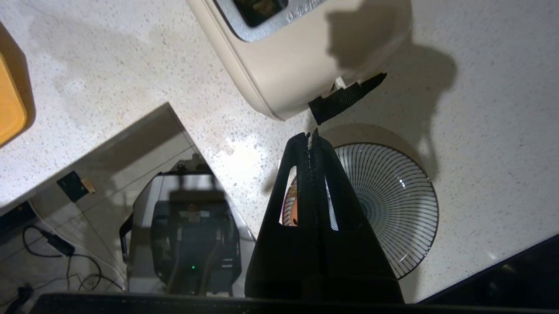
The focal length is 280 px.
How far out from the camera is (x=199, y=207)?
3.309ft

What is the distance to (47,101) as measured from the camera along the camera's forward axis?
0.356m

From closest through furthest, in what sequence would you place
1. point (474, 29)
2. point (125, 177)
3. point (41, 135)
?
point (474, 29) < point (41, 135) < point (125, 177)

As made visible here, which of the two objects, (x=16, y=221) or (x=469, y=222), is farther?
(x=16, y=221)

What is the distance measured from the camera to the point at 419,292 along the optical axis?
1.238 ft

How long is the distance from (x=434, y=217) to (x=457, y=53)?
196mm

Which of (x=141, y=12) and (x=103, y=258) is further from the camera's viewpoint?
(x=103, y=258)

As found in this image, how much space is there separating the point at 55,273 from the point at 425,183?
163.9cm

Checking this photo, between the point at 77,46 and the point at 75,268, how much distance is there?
1349 mm

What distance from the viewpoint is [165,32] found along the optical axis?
0.338 meters

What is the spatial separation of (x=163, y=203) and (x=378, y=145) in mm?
895

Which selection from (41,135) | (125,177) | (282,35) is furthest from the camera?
(125,177)

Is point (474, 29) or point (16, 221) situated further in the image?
point (16, 221)

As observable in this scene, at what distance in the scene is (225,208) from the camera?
1.006m

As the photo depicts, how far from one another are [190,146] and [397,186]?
3.441 ft

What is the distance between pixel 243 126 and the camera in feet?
1.156

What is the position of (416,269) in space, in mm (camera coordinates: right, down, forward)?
(177, 148, 372)

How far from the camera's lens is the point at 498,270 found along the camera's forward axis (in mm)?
367

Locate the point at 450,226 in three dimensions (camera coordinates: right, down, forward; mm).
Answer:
(215, 88, 362)

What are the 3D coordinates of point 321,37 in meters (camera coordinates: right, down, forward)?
(0.024, -0.075, 0.178)

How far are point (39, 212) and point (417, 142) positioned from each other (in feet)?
5.259

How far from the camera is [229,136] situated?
0.355 meters

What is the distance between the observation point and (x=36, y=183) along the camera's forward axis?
0.373 m
